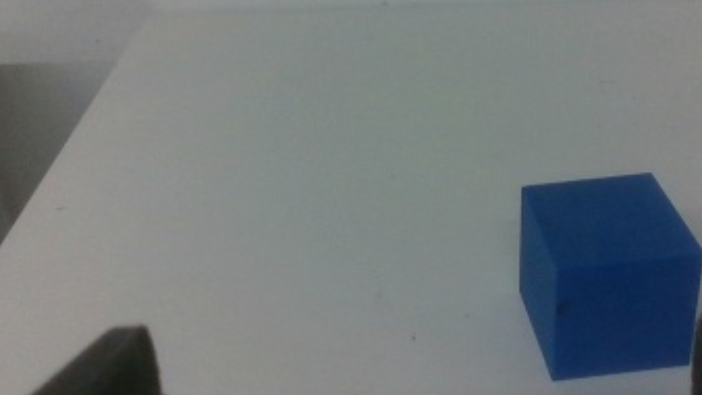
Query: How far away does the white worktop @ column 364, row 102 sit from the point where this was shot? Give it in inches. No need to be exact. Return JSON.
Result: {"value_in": 21}
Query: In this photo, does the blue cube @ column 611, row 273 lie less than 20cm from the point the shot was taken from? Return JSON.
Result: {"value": false}
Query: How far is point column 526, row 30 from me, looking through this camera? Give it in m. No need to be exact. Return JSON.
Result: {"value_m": 0.59}
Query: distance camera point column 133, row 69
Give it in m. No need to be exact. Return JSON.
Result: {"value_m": 0.59}
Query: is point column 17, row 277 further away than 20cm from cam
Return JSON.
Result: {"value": true}
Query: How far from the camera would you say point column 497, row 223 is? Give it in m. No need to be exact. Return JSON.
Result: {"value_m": 0.42}
